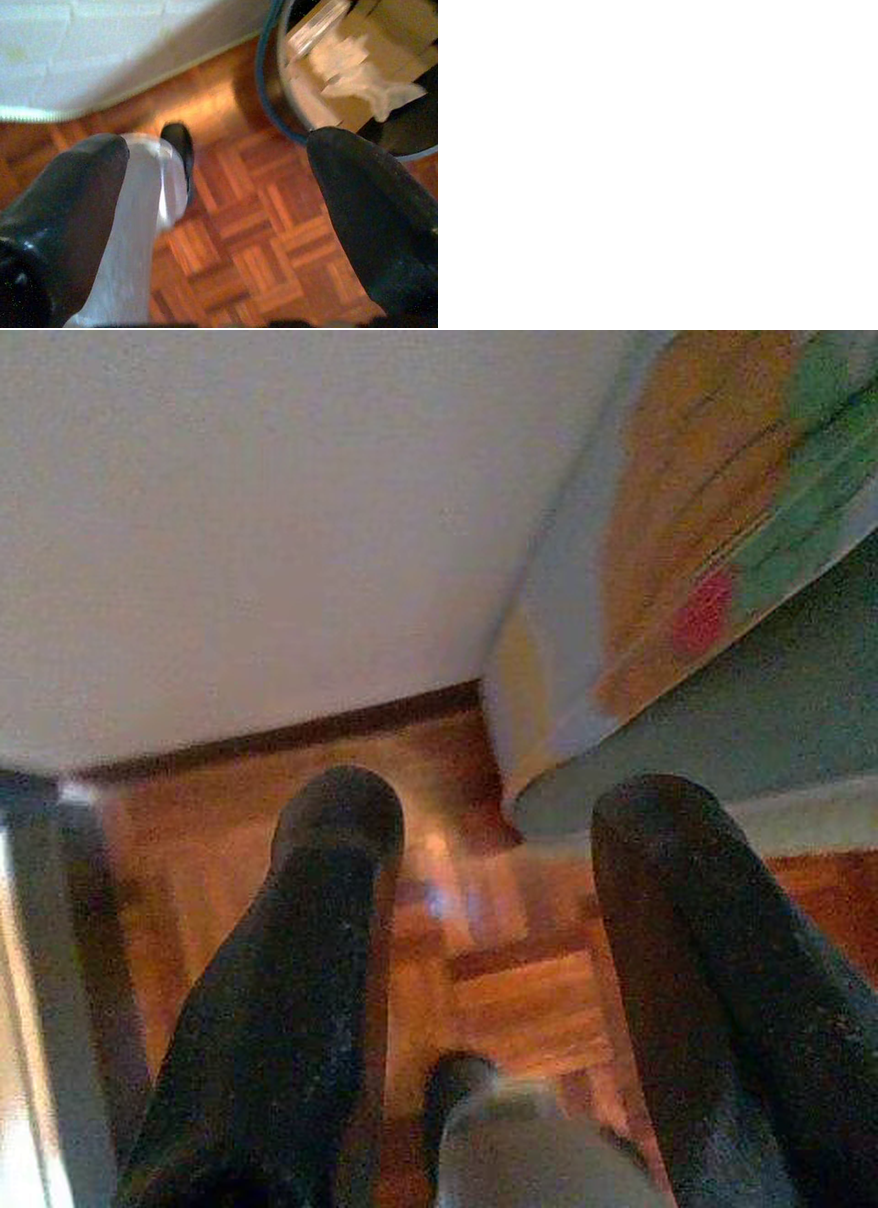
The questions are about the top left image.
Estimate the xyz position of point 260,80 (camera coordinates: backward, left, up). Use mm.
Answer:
(-380, -59, 110)

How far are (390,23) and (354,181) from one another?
1.399 feet

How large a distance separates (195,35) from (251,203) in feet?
1.276

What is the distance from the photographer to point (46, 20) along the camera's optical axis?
0.252 m

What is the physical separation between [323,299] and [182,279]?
0.352 meters

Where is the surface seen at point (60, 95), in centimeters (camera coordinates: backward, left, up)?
(-43.4, 24.9, 10.3)

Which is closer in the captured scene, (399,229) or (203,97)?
(399,229)

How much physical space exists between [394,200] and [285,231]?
629 mm

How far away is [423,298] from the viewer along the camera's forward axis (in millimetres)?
57

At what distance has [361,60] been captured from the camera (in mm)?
430

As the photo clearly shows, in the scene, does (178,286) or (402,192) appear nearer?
(402,192)

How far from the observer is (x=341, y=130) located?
8.8 centimetres

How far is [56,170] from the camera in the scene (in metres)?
0.067

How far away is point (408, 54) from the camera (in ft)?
1.306

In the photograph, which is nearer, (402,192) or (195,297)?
(402,192)

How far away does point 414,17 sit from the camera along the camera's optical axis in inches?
14.65

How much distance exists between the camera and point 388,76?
429 mm

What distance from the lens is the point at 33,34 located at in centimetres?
26.4

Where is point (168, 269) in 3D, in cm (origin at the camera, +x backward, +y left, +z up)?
(-65.5, 11.7, -26.1)

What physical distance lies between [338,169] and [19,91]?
42.1 cm

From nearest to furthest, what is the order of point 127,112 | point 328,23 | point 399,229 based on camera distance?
point 399,229, point 328,23, point 127,112

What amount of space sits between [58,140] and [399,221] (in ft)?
2.220

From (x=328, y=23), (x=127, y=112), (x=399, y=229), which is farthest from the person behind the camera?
(x=127, y=112)
